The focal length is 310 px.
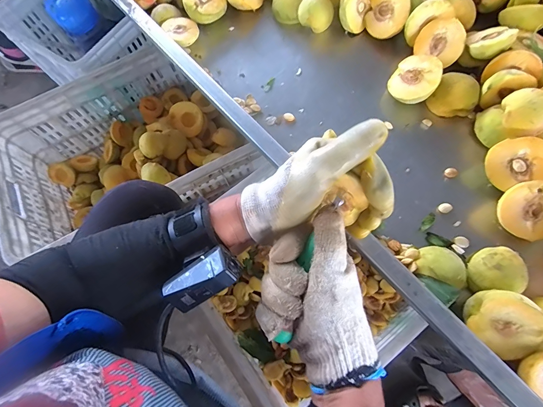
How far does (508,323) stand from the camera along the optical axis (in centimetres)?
29.5

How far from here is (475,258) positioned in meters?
0.350

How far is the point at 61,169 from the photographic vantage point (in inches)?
30.96

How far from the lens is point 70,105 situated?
0.717 m

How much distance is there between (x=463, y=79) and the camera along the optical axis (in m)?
0.404

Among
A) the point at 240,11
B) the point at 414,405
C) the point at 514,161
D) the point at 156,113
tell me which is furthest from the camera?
the point at 156,113

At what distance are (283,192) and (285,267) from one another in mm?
63

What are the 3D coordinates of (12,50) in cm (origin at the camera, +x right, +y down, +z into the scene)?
(-82.5, -48.6, 99.2)

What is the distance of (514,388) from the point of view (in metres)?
0.270

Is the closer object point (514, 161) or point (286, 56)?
point (514, 161)

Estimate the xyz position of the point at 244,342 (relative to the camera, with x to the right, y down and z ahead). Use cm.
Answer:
(-4.6, 23.8, 53.3)

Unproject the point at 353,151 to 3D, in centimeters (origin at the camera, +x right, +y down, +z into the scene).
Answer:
(6.6, -4.2, 25.1)

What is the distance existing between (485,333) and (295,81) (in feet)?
1.301

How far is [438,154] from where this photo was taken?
1.366 feet

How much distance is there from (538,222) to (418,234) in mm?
123

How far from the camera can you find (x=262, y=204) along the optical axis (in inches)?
10.89

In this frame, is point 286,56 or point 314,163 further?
point 286,56

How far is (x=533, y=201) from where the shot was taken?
0.341 metres

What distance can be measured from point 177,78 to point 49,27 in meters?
0.480

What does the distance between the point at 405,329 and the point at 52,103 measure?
0.831 m

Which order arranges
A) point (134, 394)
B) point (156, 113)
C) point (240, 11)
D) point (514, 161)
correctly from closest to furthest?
1. point (134, 394)
2. point (514, 161)
3. point (240, 11)
4. point (156, 113)

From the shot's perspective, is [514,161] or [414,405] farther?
[414,405]

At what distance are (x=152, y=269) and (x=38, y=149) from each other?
0.696m
